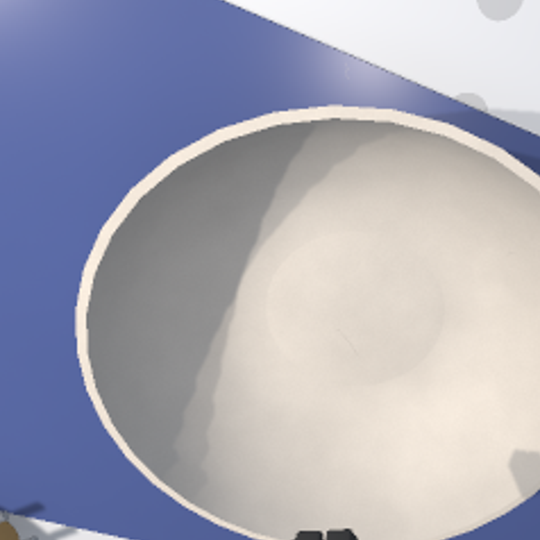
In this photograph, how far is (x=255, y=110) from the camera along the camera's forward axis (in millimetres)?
198

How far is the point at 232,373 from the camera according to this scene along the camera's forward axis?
23.4 centimetres

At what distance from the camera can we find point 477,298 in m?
0.207

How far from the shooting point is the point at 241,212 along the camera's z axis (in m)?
0.201

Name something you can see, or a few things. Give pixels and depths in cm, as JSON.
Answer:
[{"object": "bowl", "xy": [346, 327], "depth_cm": 22.4}]

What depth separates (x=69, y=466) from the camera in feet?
0.929
